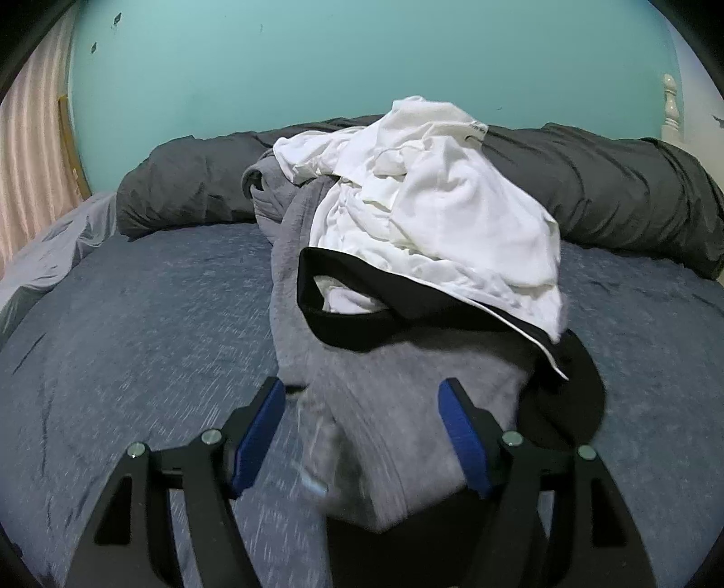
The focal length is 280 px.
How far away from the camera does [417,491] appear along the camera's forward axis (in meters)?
0.148

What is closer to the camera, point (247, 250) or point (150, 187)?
point (247, 250)

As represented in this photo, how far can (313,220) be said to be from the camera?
33.5cm

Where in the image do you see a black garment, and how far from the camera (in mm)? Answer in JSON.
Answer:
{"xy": [362, 317], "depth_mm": 193}

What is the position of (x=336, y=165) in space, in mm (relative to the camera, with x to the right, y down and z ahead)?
(-36, -202, 350)

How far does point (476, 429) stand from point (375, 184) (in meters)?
0.273

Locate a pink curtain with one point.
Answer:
[32, 158]

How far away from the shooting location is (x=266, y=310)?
34.1 cm

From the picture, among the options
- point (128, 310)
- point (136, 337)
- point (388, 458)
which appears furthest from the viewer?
point (128, 310)

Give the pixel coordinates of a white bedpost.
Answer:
(670, 104)

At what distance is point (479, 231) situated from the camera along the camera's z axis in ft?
0.788

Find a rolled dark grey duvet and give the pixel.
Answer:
(634, 190)

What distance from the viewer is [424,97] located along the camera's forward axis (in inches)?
21.77

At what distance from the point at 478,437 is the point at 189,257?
56.7 cm

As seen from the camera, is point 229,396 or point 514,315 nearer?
point 514,315

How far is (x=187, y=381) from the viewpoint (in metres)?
0.256

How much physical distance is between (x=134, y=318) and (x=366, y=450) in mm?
422

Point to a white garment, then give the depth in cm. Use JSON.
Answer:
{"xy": [435, 217], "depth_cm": 24.1}

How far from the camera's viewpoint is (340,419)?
0.178 m

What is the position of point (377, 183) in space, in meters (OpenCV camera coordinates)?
(0.016, -0.140, 0.285)

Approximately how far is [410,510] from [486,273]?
18.6 cm

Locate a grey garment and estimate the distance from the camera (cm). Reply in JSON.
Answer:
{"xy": [407, 407], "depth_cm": 18.0}

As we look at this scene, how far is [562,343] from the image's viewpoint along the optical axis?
8.30 inches
